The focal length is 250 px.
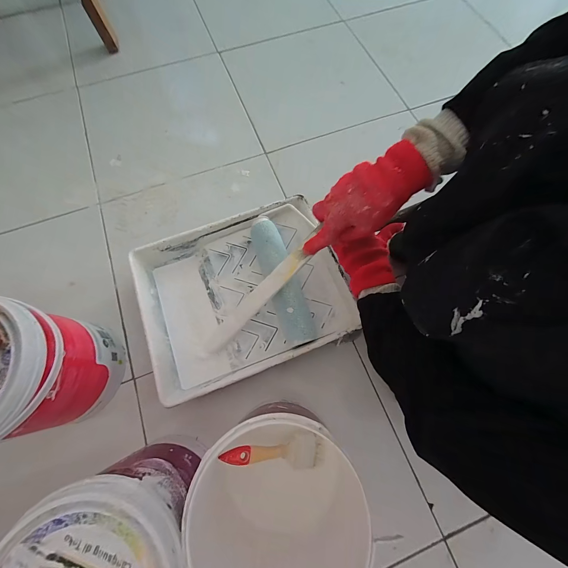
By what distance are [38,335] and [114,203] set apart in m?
0.371

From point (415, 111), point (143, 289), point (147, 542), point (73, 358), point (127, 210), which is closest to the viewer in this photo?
point (147, 542)

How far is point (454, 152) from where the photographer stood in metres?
0.263

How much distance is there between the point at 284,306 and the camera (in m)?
0.415

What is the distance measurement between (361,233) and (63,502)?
0.414m

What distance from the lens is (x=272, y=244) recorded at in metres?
0.449

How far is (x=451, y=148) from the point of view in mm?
263

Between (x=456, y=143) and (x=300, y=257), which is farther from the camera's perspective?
(x=300, y=257)

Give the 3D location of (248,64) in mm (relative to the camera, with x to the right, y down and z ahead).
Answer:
(-106, -661, 759)

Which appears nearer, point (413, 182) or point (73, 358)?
point (413, 182)

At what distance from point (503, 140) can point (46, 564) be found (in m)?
0.521

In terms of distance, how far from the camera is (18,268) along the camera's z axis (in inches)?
21.22

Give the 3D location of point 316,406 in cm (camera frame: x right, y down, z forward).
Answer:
(6.2, 23.3, 48.1)

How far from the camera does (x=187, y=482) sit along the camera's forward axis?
0.315 meters

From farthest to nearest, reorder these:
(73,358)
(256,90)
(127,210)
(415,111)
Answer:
(256,90) → (415,111) → (127,210) → (73,358)

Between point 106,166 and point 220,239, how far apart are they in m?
0.366

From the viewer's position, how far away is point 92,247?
570mm

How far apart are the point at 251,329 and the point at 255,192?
0.323 metres

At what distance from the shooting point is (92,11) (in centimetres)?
63.7

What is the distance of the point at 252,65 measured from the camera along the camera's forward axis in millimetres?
759

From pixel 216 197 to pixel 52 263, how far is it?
1.260 ft

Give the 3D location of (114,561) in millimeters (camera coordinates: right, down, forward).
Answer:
(-148, 243, 220)

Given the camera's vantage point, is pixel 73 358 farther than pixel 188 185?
No
